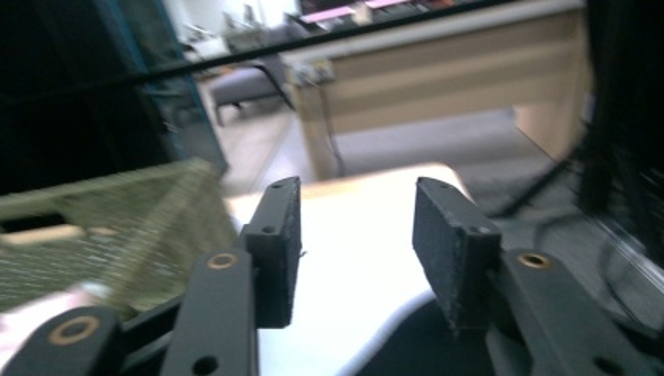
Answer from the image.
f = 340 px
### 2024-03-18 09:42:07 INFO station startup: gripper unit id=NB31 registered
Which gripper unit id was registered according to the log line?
NB31

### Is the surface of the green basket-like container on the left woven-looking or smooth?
Woven-looking

### How far away from the viewer does the point at (407,347) sit? Measure in metres. Return JSON.
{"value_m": 0.23}

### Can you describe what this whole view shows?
It's a blurry indoor view, seen between two dark gripper fingers, with a pale tabletop just beyond them. A green basket-like container sits on the left, and a wood-coloured desk stands further back. Past that, a grey seat is visible on the floor near the upper left.

### Work out how far the wooden desk at (439,80) is from the camera's viewpoint. Measure in metres. Return JSON.
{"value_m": 1.44}

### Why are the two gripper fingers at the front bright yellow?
They aren't yellow; the gripper fingers are black or dark grey.

